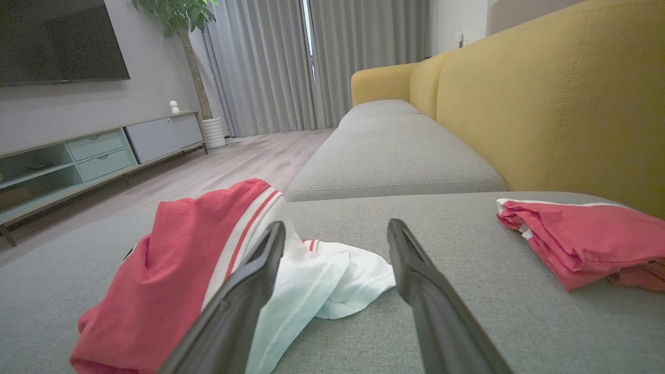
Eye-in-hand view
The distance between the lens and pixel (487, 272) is 25.2 centimeters.
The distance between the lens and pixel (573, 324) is 19.3 centimeters.
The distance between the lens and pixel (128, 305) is 16.3 centimeters.
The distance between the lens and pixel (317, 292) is 21.3 centimeters.
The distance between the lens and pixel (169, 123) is 243.0 centimeters.
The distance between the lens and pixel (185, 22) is 278.5 centimeters.
